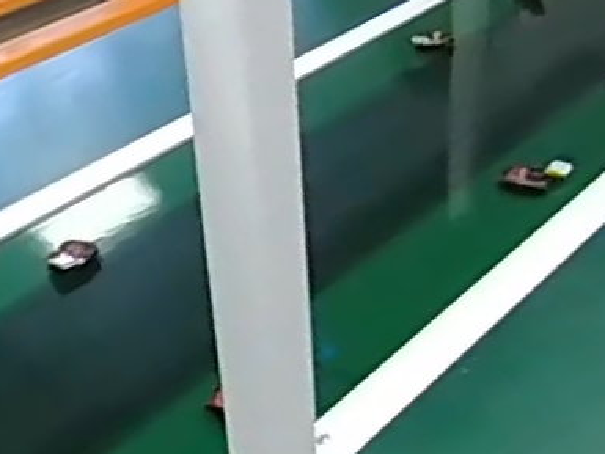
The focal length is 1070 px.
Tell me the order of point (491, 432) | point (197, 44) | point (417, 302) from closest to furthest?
1. point (197, 44)
2. point (491, 432)
3. point (417, 302)

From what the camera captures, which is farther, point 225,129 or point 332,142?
point 332,142

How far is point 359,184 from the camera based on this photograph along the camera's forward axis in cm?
201.8

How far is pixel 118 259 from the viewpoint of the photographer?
91.6 centimetres

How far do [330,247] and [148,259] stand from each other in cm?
127.4

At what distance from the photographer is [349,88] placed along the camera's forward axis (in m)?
1.853

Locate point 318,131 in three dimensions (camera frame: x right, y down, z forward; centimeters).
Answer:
(2.8, -17.5, 195.9)

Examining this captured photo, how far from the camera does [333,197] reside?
205.8cm

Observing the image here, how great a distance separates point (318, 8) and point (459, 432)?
117.2 cm

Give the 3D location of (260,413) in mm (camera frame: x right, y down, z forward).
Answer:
(-24, 108, 613)

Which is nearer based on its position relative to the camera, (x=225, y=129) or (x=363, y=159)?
(x=225, y=129)

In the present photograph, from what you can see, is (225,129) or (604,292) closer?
(225,129)

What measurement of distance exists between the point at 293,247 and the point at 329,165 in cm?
147.3

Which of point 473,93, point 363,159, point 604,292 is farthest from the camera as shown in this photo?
point 363,159

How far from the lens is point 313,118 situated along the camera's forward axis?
1951mm

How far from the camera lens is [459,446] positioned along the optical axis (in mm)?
670

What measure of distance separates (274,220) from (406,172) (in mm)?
1398

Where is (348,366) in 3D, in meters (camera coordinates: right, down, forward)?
(0.100, 0.309, 2.367)

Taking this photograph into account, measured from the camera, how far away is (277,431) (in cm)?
61.6

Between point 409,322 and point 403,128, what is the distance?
526 mm

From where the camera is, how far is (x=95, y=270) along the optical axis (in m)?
0.916

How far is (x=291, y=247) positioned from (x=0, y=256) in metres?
0.410

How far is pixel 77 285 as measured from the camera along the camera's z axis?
91.0 cm
